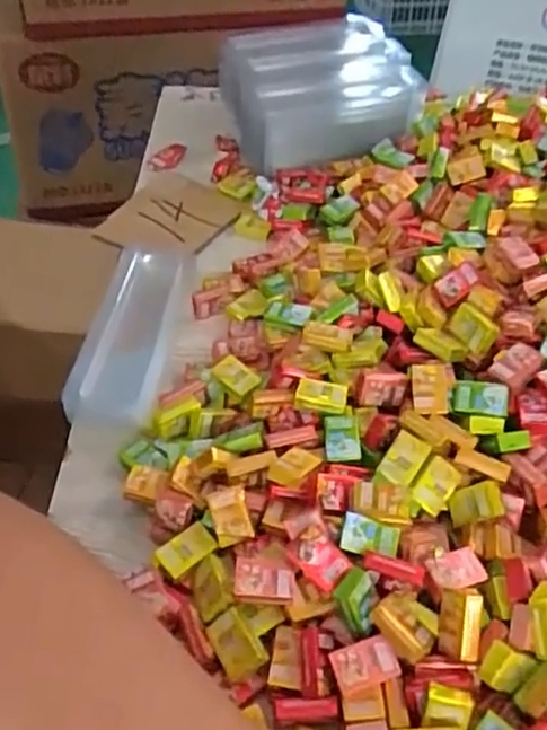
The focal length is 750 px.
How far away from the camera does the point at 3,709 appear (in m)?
0.261

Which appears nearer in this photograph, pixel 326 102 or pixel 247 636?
pixel 247 636

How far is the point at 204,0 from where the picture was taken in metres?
0.981

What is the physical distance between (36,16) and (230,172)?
1.724 ft

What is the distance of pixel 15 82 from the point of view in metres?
1.024

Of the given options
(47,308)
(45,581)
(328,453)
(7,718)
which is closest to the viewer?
(7,718)

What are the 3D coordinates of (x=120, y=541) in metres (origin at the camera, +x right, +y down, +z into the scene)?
(-0.076, 0.087, 0.377)

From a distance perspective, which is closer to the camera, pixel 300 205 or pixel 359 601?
pixel 359 601

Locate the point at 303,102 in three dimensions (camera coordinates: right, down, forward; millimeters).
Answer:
(24, -206, 578)

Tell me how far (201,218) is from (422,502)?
0.946 feet

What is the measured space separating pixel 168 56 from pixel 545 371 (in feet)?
2.642

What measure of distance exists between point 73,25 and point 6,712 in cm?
90.6

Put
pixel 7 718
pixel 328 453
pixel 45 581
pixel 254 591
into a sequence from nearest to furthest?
pixel 7 718
pixel 45 581
pixel 254 591
pixel 328 453

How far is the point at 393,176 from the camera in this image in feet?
1.727

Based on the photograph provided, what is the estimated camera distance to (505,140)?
0.536m

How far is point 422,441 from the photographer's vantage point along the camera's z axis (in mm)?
369

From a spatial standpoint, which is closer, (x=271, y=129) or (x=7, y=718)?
(x=7, y=718)

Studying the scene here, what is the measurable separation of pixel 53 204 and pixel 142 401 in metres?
0.834

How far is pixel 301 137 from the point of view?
0.571 m

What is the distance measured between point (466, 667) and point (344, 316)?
0.194 meters

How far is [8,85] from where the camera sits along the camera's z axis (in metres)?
1.028

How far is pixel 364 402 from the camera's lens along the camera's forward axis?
394 millimetres

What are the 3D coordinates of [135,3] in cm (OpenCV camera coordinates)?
(-18.0, -47.2, 96.5)
